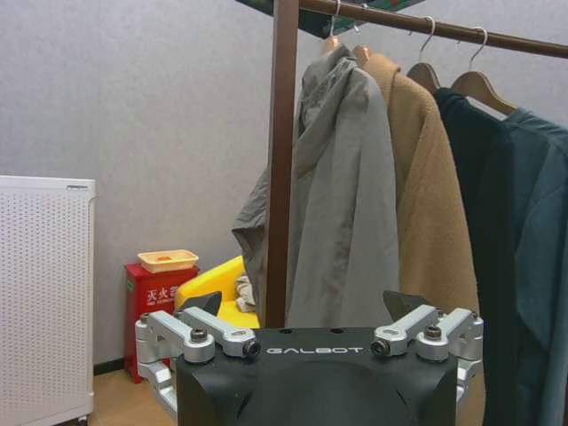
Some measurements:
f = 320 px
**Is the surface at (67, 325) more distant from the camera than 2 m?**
nope

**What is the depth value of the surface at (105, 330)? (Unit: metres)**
1.65 m

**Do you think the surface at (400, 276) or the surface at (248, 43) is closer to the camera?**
the surface at (400, 276)

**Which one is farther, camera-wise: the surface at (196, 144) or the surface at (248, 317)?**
the surface at (196, 144)

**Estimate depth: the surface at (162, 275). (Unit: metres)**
1.59 m

